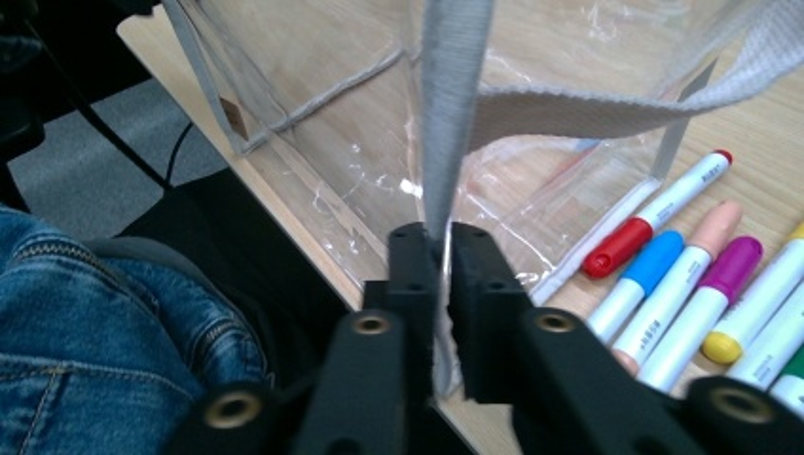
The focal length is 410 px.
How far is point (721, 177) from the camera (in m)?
0.272
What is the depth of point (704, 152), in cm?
28.5
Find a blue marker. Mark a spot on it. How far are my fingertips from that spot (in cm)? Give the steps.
Where the fingertips would meet: at (433, 251), depth ≈ 11.2 cm
Blue marker: at (649, 268), depth ≈ 22.3 cm
Forward = object depth - fingertip depth = 22.3 - 11.2 = 11.1 cm
Right of the fingertips ≈ 12.6 cm
Down from the fingertips ≈ 1.6 cm
Total distance = √(forward² + right² + down²) = √(11.1² + 12.6² + 1.6²) = 16.9 cm
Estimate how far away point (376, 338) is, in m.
0.067
